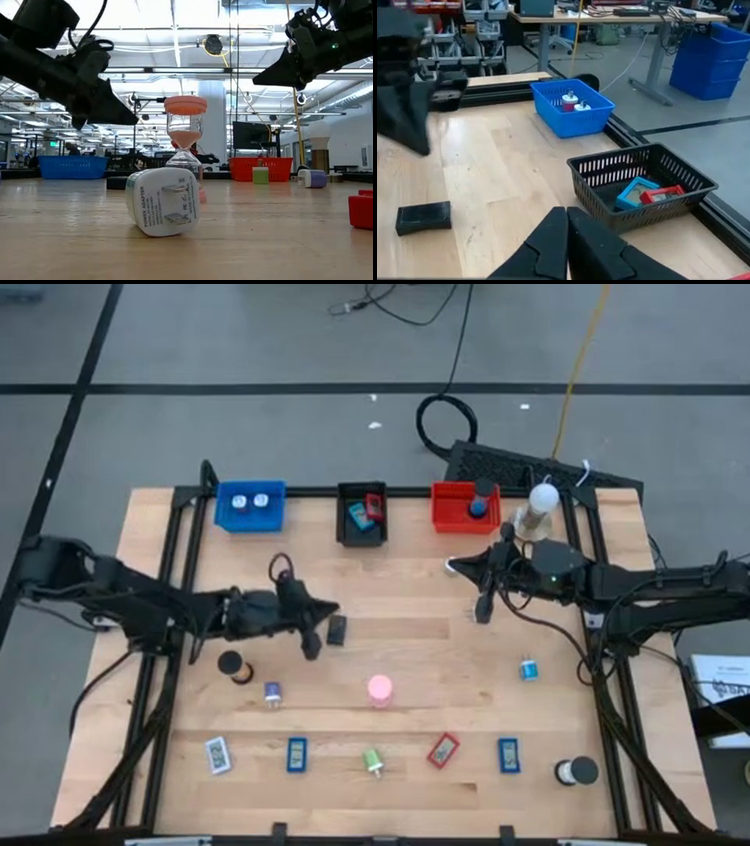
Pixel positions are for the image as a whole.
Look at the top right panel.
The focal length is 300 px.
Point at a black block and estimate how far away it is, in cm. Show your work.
Location: (424, 218)
Opposite edges: (395, 222), (450, 215)
Size in the image = sqrt((450 - 395)^2 + (222 - 215)^2) = 55 px
Real size ≈ 6.2 cm
Depth = focal length * real size / size in the image = 300 * 6.2 / 55 = 33.8 cm
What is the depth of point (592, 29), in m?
4.42
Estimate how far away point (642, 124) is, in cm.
241.5
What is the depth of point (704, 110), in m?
2.66
